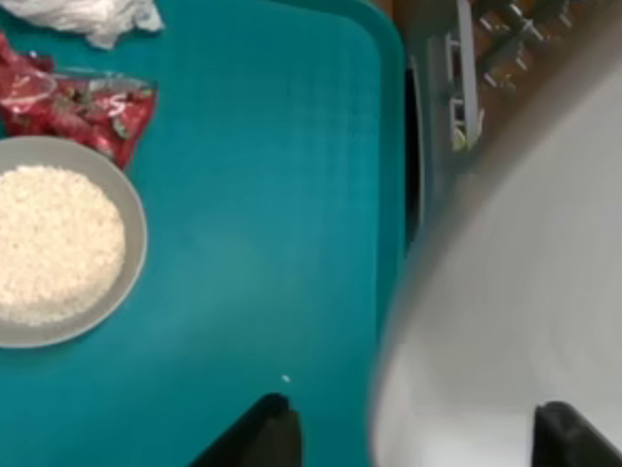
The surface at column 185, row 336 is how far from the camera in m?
0.466
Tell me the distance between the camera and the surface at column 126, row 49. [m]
0.498
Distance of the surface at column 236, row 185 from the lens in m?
0.496
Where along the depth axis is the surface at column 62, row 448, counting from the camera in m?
0.437
